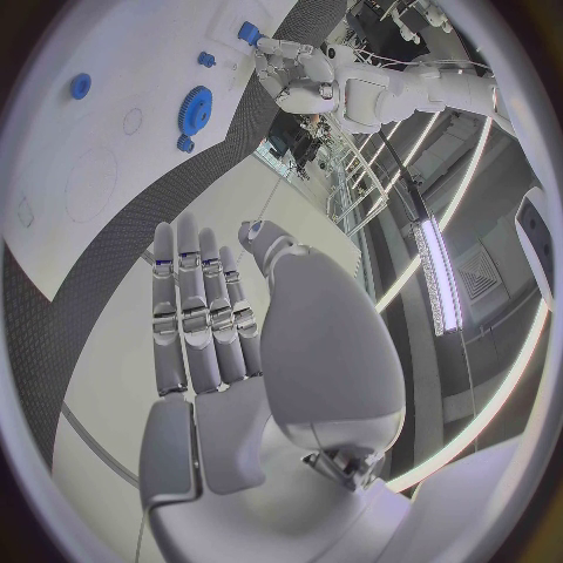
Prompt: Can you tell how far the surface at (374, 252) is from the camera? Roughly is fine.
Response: 2.63 metres.

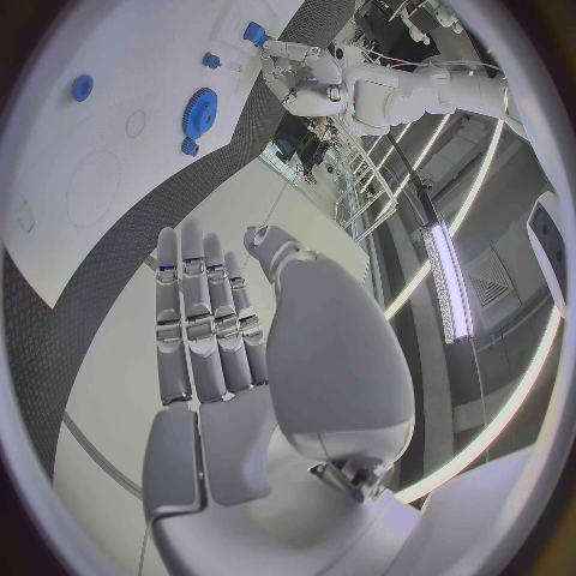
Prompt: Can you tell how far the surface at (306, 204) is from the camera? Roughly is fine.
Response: 1.30 metres.

